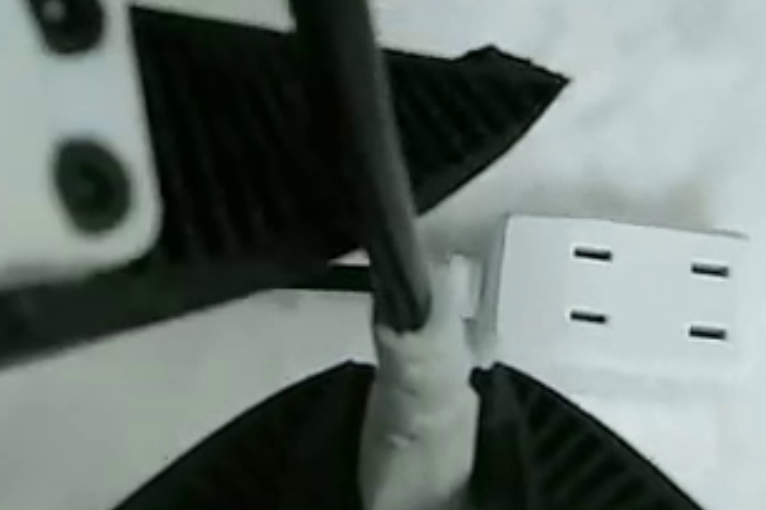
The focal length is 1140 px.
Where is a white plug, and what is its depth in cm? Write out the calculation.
Location: (413, 483)
Opposite edges: (360, 451), (475, 461)
Size in the image = sqrt((475 - 360)^2 + (461 - 451)^2) = 115 px
Real size: about 1.2 cm
Distance from the camera = focal length * real size / size in the image = 1140 * 1.2 / 115 = 11.9 cm
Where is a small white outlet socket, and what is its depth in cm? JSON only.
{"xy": [614, 317], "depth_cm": 21.8}
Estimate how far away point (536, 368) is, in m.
0.215
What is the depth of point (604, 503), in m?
0.103
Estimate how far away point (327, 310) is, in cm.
21.6
